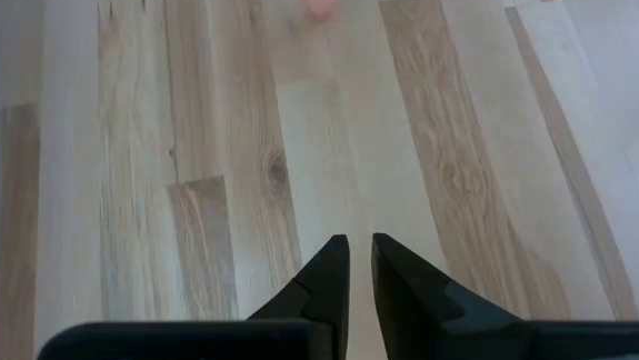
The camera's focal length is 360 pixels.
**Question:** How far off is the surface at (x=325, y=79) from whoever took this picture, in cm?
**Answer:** 26.2

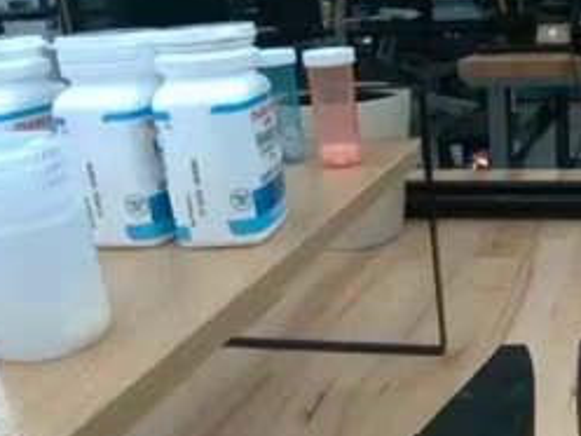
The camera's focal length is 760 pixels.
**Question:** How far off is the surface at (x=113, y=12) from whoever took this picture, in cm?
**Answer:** 449.3

